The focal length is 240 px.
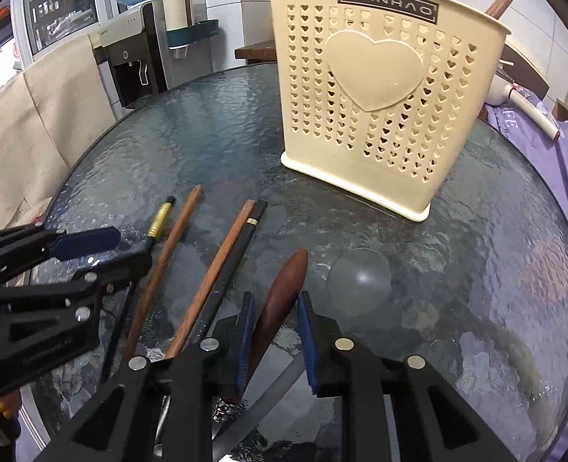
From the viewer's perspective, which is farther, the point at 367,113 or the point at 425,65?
the point at 367,113

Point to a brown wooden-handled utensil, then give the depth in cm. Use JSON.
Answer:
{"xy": [275, 297], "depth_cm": 12.1}

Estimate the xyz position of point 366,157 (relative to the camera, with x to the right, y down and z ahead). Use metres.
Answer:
(0.058, -0.052, 0.157)

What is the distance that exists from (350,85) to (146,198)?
0.184 m

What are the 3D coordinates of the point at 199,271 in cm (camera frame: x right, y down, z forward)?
(-5.4, 2.6, 14.5)

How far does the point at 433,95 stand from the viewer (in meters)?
0.097

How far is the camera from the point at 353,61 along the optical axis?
108mm

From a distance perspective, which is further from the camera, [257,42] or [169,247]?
[257,42]

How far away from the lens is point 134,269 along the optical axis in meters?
0.124

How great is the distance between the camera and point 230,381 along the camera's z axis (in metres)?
0.064

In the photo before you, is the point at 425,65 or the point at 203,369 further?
the point at 425,65

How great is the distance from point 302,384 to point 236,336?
0.166 feet

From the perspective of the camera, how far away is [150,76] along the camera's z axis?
0.605m

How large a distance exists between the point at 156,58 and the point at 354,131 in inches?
30.33

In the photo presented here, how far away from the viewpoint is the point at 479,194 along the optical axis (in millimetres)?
194

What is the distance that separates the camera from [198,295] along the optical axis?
0.420 feet

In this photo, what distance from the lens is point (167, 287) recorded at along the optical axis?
0.137 m

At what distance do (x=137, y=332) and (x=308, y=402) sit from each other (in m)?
0.105
